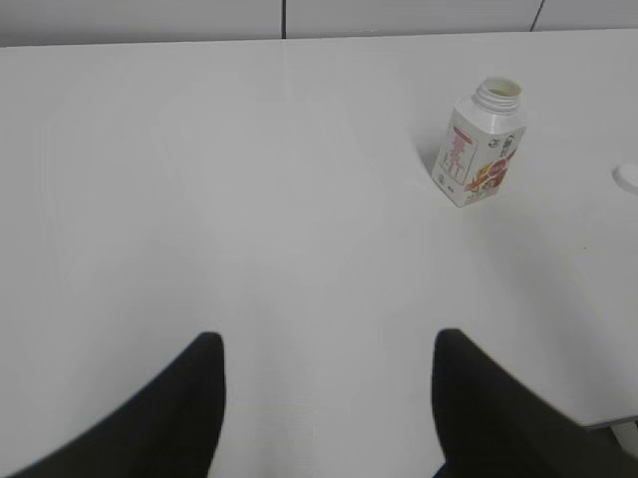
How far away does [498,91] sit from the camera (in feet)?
1.399

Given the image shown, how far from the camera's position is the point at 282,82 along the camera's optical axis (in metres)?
0.638

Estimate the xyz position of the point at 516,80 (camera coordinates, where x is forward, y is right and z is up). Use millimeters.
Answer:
(675, 270, 195)

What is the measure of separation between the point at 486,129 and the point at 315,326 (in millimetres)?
220

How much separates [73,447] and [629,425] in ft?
1.320

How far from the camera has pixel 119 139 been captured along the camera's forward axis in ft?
1.786

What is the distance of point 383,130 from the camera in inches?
22.92

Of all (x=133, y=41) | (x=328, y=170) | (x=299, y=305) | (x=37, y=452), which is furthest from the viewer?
(x=133, y=41)

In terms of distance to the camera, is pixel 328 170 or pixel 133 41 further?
pixel 133 41

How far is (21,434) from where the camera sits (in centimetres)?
33.2

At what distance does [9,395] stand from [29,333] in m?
0.049

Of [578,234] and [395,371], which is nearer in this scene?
[395,371]

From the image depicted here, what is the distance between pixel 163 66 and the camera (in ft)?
2.128

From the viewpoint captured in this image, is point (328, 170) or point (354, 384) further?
point (328, 170)

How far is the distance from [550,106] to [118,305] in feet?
1.851

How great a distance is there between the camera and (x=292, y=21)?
0.708 metres

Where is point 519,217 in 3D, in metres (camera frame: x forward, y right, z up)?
(0.489, 0.199, 0.005)

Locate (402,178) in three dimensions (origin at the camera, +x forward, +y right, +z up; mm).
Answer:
(525, 89, 47)

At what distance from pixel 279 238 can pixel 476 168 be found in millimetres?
192

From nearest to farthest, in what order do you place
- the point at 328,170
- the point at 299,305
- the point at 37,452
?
the point at 37,452 < the point at 299,305 < the point at 328,170

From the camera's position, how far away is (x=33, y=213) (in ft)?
1.524

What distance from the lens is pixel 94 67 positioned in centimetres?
63.7

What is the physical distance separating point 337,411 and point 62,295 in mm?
242
